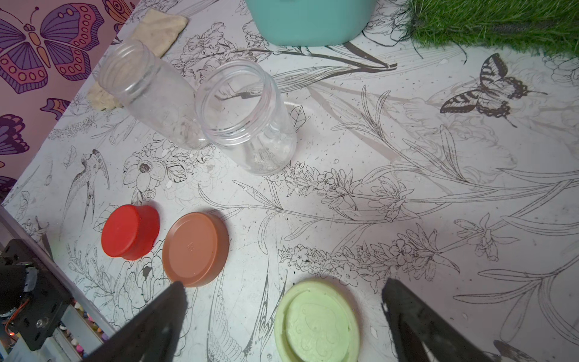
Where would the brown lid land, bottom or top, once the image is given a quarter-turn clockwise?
Top
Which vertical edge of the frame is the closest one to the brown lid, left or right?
Left
